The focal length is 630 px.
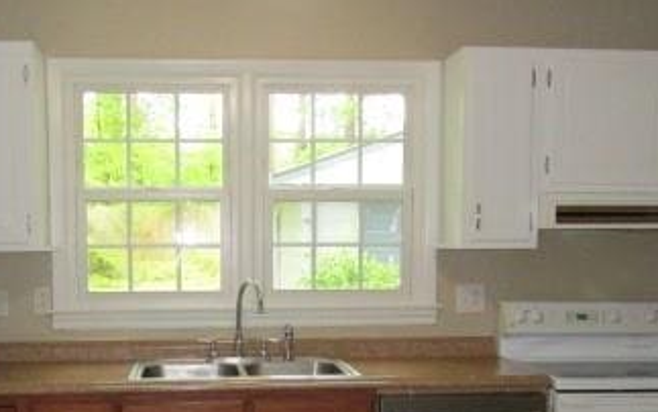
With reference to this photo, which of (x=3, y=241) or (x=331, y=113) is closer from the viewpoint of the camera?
(x=3, y=241)

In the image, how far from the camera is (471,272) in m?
3.05

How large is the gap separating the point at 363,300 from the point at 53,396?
1.42m

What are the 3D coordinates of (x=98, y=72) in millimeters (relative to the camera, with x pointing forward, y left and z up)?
(2798, 1029, 589)

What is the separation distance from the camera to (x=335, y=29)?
2969 millimetres

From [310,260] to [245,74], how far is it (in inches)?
35.2

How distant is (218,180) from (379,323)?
1.00 metres

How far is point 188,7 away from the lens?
287cm

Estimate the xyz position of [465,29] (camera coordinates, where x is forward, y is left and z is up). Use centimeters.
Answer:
(306, -61, 79)

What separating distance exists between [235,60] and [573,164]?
1.52 meters

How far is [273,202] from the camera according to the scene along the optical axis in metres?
2.94

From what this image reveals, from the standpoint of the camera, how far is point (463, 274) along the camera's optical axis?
3050 millimetres

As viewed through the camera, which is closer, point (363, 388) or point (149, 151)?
point (363, 388)

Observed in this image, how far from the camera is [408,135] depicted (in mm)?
3041

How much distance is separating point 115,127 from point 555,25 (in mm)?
2073

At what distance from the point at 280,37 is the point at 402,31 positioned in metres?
0.56

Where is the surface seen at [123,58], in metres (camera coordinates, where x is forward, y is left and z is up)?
(2.81, 0.92, 0.65)

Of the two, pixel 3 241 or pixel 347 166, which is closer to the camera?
pixel 3 241

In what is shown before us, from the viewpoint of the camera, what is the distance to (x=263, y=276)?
2.91m

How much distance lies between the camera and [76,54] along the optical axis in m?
2.78

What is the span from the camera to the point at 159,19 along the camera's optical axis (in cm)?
284
